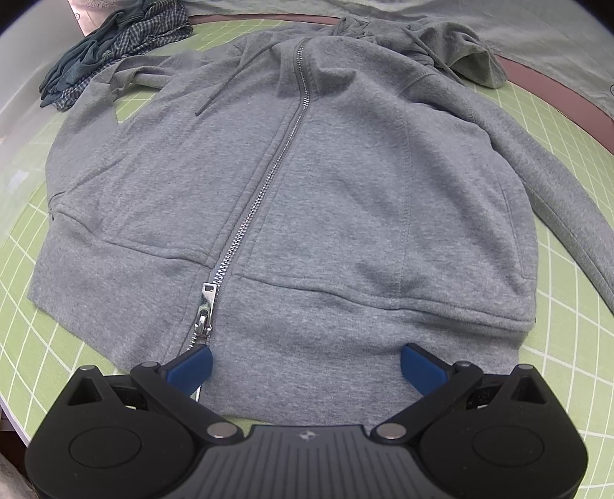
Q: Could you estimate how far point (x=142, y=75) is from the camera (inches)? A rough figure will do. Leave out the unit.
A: 10
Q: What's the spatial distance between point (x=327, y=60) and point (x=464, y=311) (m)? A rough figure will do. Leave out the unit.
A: 0.23
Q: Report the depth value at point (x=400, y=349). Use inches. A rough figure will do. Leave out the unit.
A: 5
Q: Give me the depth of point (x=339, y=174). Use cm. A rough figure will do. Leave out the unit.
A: 18
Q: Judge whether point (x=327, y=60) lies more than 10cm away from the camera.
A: Yes
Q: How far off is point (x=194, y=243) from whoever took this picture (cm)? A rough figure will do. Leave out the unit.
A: 16
